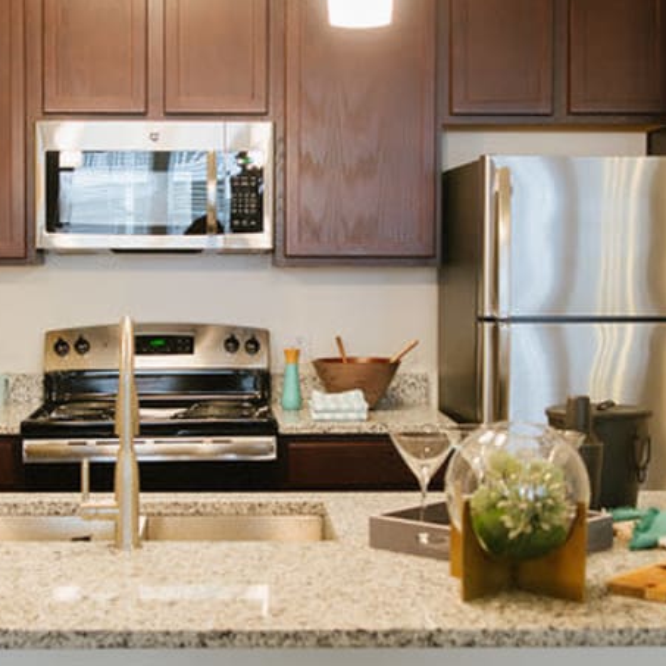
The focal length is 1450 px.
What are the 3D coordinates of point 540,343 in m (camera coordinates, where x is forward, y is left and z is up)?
(4.11, -0.58, -0.03)

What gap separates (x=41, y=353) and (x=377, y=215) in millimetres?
1217

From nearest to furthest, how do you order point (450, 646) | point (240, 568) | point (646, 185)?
point (450, 646) < point (240, 568) < point (646, 185)

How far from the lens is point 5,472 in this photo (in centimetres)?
416

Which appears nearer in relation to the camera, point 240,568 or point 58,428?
point 240,568

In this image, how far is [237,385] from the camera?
4717mm

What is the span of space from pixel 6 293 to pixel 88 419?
2.33 ft

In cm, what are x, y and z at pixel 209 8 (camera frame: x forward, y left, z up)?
(439, 38, 99)

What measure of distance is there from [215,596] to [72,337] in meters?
2.75

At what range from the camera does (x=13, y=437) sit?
164 inches

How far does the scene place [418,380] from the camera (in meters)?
4.81

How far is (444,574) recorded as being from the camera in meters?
2.21

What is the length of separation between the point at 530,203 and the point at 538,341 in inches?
15.3

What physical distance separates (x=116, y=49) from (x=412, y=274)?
1214 millimetres

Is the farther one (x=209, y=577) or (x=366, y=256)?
(x=366, y=256)

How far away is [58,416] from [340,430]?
0.85 m

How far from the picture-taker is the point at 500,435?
6.86 ft

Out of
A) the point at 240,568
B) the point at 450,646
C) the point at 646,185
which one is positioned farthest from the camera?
the point at 646,185

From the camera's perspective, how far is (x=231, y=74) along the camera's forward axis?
4405mm

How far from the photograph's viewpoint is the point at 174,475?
4170 mm

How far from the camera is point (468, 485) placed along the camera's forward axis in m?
2.06

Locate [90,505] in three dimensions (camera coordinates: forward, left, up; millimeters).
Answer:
(2549, 430, -305)
